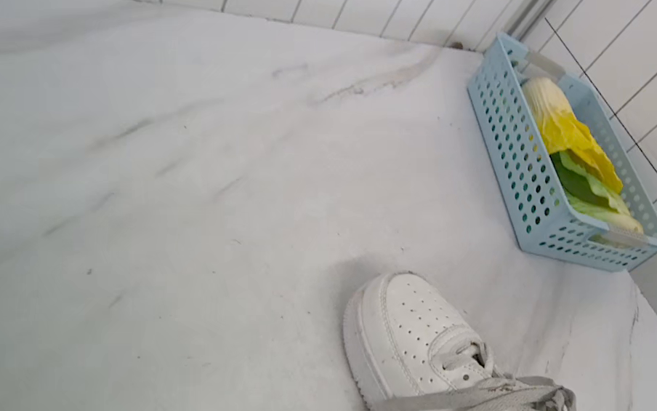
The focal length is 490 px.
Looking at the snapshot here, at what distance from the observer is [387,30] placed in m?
0.65

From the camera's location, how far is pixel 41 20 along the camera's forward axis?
41.0cm

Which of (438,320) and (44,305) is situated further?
(438,320)

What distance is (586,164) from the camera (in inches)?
20.49

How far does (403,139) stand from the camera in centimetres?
53.2

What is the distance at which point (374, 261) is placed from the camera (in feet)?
1.37

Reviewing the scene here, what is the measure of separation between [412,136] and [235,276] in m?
0.27

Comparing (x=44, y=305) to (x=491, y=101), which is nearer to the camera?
(x=44, y=305)

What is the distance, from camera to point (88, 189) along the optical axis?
0.35 metres

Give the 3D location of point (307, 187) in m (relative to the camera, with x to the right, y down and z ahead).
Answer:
(-0.012, -0.014, 0.430)

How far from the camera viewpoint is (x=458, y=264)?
0.46m

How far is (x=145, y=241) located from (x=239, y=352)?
0.09 meters

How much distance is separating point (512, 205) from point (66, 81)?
0.40 metres

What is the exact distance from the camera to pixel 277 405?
0.32m

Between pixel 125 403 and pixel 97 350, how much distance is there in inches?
1.23

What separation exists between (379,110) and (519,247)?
210mm

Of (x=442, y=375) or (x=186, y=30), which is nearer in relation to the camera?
(x=442, y=375)

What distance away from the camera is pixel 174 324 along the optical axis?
323mm

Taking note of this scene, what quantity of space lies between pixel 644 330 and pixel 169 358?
21.35 inches

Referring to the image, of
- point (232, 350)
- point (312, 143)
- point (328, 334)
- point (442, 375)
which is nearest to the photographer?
point (442, 375)

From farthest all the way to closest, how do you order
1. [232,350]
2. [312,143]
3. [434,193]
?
[434,193], [312,143], [232,350]

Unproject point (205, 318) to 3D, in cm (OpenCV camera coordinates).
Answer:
(-7.1, 6.6, 33.2)

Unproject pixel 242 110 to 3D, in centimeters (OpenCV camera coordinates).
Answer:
(-6.5, -7.4, 44.9)
